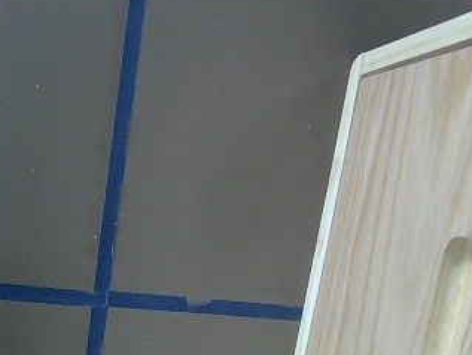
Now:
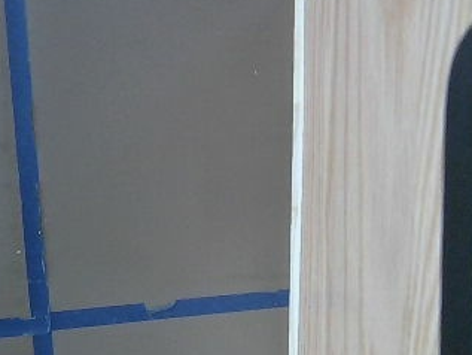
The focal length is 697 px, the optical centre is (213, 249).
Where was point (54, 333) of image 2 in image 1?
[109, 309]
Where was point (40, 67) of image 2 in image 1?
[142, 91]
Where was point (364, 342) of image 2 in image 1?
[374, 351]
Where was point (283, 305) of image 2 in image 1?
[296, 318]
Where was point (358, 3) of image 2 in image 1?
[410, 93]
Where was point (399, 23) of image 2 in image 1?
[445, 116]
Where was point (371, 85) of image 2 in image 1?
[412, 157]
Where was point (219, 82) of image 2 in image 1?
[279, 130]
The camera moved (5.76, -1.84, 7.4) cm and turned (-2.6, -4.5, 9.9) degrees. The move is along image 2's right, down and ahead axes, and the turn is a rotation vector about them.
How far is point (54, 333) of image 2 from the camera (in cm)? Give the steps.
Match in image 1: (109, 309)
Lens distortion: small
With the camera's turn undone = (109, 309) rotated by (2.6, 4.5, -9.9) degrees = (173, 289)
Disparity in x = 173 - 54 = 119 px
Pixels from centre = 173 - 213 = -40 px
Depth = (focal length × move right - pixels from centre × move ahead) / disparity = (697 × 5.76 - (-40) × 7.4) / 119 = (4014.72 - (-296)) / 119 = 4310.72 / 119 = 36.2 cm
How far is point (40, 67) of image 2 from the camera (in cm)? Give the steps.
Match in image 1: (142, 91)
Lens distortion: small
With the camera's turn undone = (142, 91) rotated by (2.6, 4.5, -9.9) degrees = (167, 69)
Disparity in x = 167 - 40 = 127 px
Pixels from centre = 167 - 213 = -46 px
Depth = (focal length × move right - pixels from centre × move ahead) / disparity = (697 × 5.76 - (-46) × 7.4) / 127 = (4014.72 - (-340.4)) / 127 = 4355.12 / 127 = 34.3 cm
